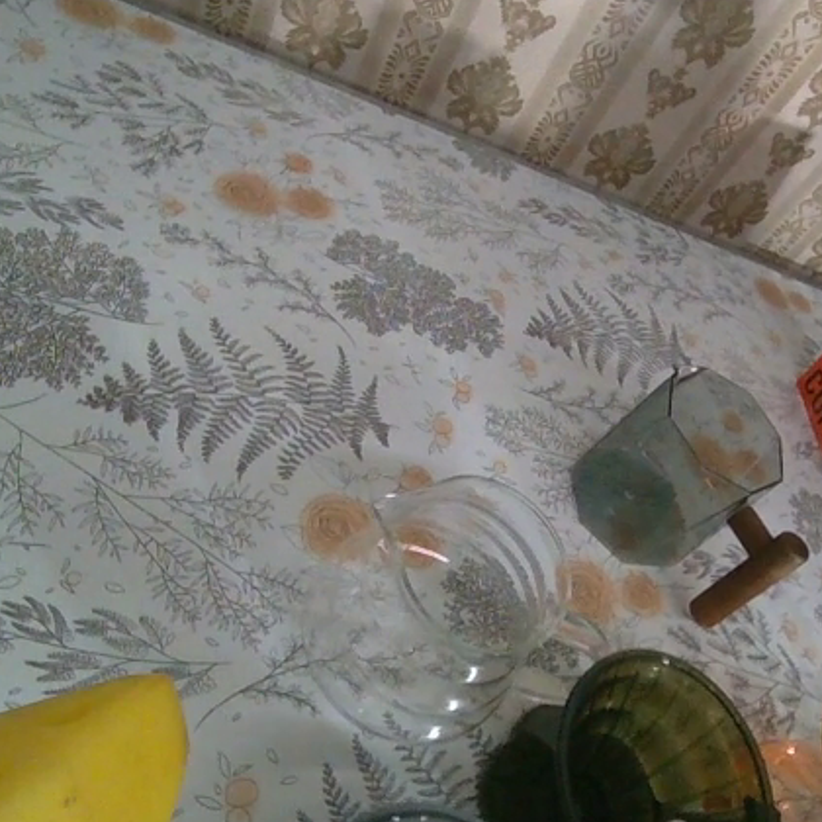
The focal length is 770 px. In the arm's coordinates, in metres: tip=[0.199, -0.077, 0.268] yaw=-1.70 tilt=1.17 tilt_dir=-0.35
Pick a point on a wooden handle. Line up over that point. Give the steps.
Wooden handle: pixel (750, 576)
Going straight down, the gripper lands: below the picture
Gap right in the picture ≈ 0.253 m
Gap up in the picture ≈ 0.160 m
Picture right, in the arm's axes = (cos(yaw), sin(yaw)) = (cos(-1.70), sin(-1.70)) = (-0.129, -0.992)
Picture up, in the arm's axes = (-sin(yaw), cos(yaw)) = (0.992, -0.129)
Move = gap right × picture right + gap up × picture up = 0.253 × (-0.129, -0.992) + 0.160 × (0.992, -0.129) = (0.126, -0.272) m
Target = tip + move = (0.199, -0.077) + (0.126, -0.272) = (0.325, -0.349) m
Length of the move = √(0.126² + (-0.272)²) = 0.300 m
Already lined up (within 0.02 m)? 0.300 ≥ 0.02, so no
